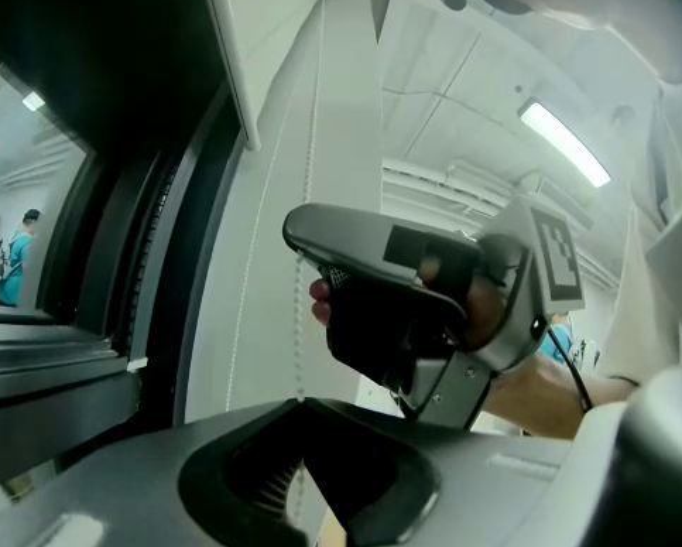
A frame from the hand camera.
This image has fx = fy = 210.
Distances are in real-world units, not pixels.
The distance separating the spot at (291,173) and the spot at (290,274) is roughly 0.162 meters.
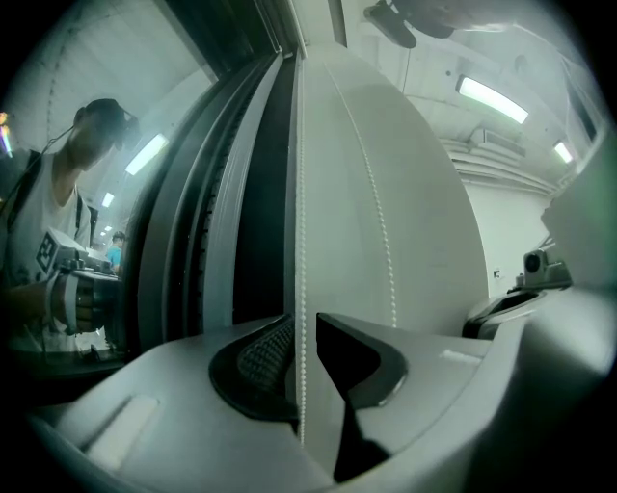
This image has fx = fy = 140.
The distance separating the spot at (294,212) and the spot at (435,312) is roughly 0.198 meters.
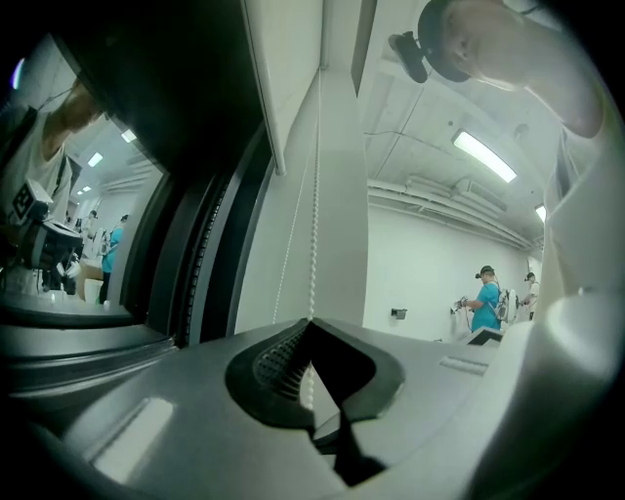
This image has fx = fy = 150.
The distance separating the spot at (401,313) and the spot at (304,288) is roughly 2.035 meters.
